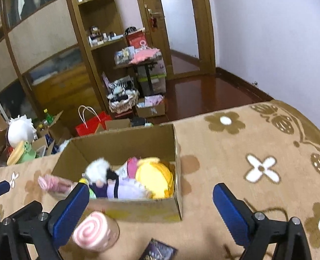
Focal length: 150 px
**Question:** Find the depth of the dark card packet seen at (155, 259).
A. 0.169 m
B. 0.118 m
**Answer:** A. 0.169 m

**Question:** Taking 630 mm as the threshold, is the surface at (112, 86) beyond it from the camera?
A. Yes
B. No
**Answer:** A. Yes

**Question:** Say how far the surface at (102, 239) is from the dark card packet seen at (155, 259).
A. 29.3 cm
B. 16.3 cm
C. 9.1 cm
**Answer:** C. 9.1 cm

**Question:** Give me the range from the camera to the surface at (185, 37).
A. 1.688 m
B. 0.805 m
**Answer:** A. 1.688 m

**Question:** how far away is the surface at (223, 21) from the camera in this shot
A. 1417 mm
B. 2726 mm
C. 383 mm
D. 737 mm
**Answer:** A. 1417 mm

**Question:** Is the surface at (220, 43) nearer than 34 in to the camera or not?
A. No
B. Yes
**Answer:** A. No

